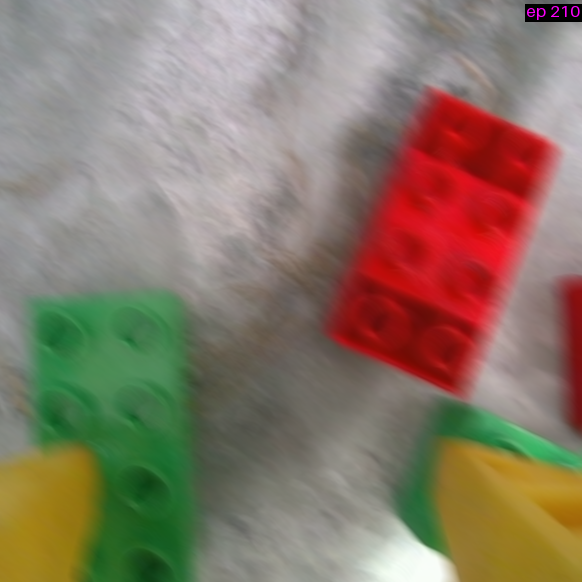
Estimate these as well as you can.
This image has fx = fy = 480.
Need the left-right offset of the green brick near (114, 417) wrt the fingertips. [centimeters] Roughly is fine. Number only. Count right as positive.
-3

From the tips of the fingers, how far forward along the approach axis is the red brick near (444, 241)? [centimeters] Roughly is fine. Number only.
3

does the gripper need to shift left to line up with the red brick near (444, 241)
No.

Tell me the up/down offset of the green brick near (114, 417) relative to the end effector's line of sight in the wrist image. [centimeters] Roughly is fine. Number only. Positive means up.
1

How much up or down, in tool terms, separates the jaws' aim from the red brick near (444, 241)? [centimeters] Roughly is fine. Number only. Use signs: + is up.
4

